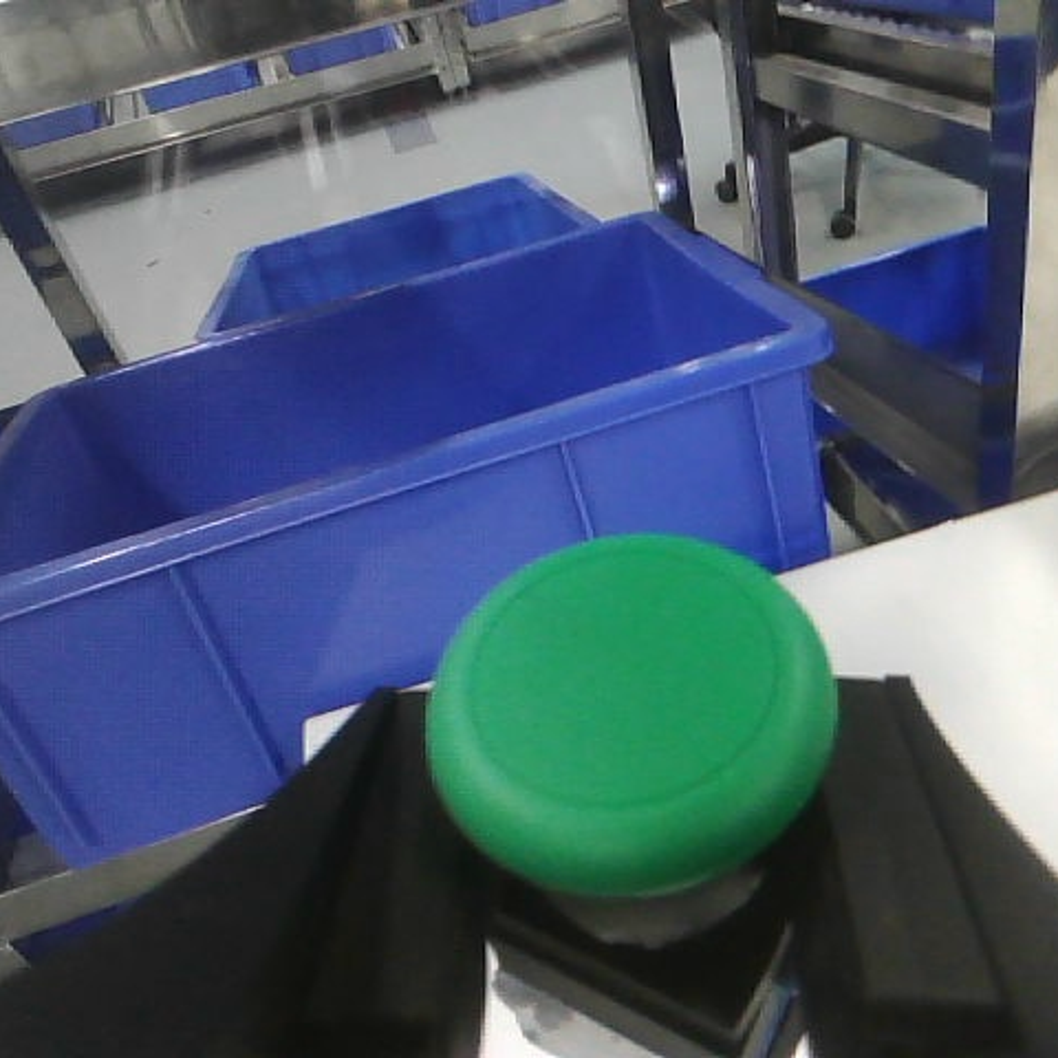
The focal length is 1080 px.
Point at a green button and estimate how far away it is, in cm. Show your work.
Position in the image: (633, 715)
Opposite edges: (518, 879), (756, 564)
Span in pixels = √((756 − 518)² + (879 − 564)²) = 395 px
Physical span ≈ 3.7 cm
Depth = focal length × physical span ÷ span in pixels = 1080 × 3.7 ÷ 395 = 10.1 cm
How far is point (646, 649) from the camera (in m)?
0.101
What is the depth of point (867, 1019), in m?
0.077
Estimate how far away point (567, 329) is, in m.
0.839
